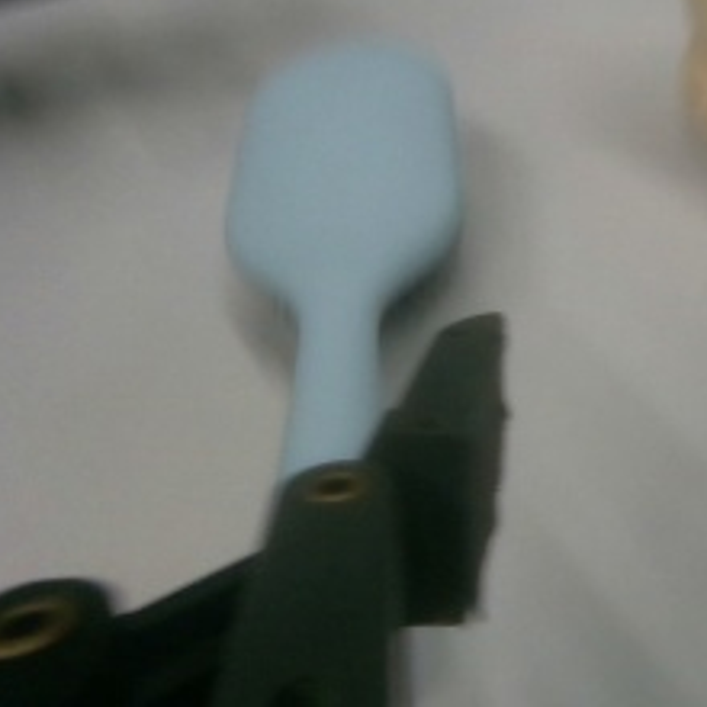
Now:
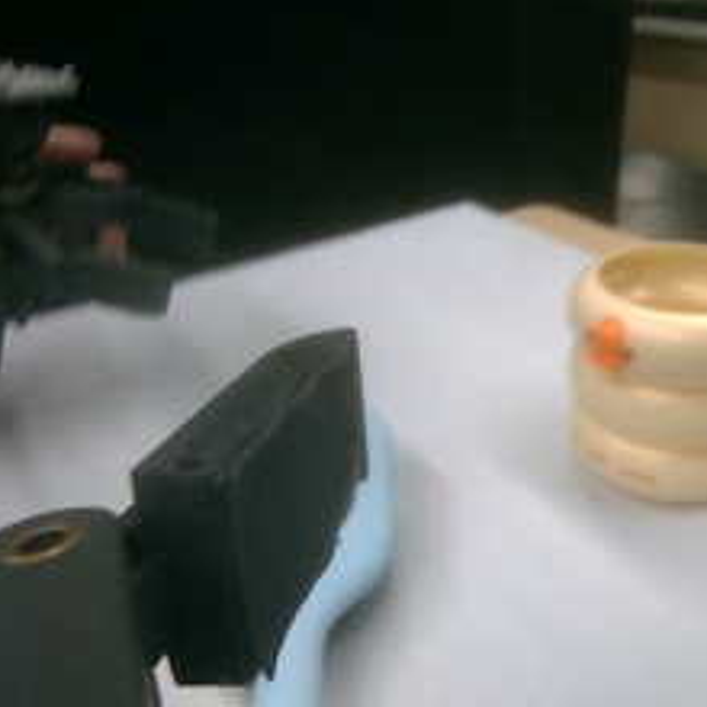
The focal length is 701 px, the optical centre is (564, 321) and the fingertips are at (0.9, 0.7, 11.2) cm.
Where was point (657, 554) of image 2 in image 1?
out of view
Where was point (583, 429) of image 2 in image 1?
[703, 79]
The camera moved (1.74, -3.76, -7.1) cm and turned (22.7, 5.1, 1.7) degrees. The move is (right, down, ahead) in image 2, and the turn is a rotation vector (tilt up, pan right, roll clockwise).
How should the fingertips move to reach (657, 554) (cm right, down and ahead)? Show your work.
Same point in image 1: out of view, so can't triangulate
Depth by eye ≈ 31.0 cm
Right of the camera = (x − centre x) × depth / focal length = (657 − 564) × 31.0 / 701 = 4.1 cm
Down from the camera = (y − centre y) × depth / focal length = (554 − 321) × 31.0 / 701 = 10.3 cm
From the fingertips = (right, down, depth) − fingertips = (4.1, 10.3, 31.0) − (0.9, 0.7, 11.2) = (3.2, 9.6, 19.8) cm
Would closing now pinch that exact spot? no
